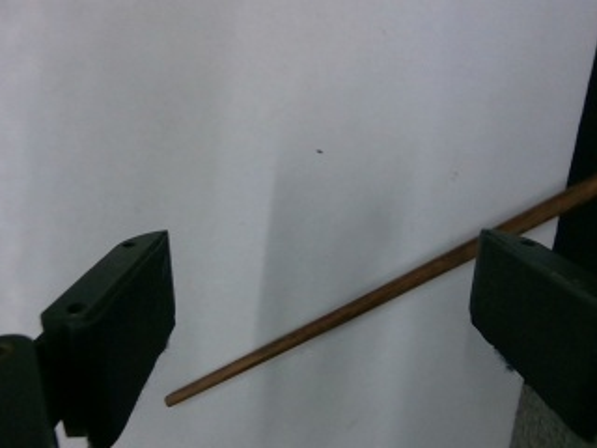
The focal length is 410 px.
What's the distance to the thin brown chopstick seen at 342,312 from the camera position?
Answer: Its depth is about 143 millimetres.
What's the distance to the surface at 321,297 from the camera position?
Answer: Its depth is about 145 millimetres.
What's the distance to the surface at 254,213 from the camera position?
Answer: Its depth is about 146 millimetres.
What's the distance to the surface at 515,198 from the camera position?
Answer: Its depth is about 134 millimetres.
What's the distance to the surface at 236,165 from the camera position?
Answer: Its depth is about 146 millimetres.
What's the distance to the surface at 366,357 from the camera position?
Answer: Its depth is about 144 millimetres.
